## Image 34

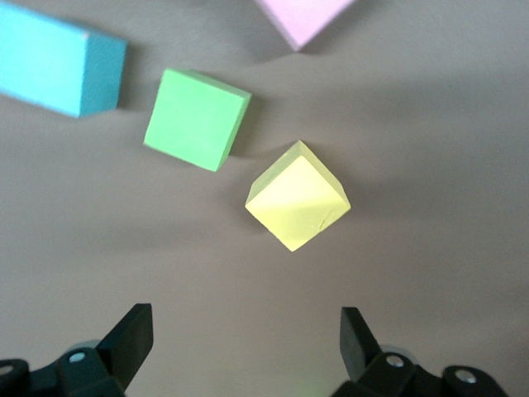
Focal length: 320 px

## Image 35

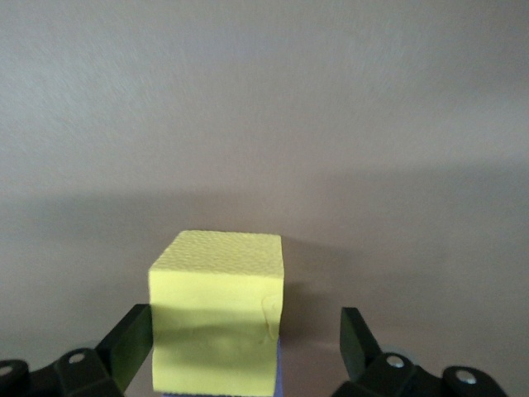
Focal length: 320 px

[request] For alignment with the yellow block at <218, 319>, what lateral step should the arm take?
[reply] 0.4 in to the left
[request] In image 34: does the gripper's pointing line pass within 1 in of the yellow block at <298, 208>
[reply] no
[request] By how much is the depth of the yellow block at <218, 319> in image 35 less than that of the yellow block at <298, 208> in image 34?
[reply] 4.7 in
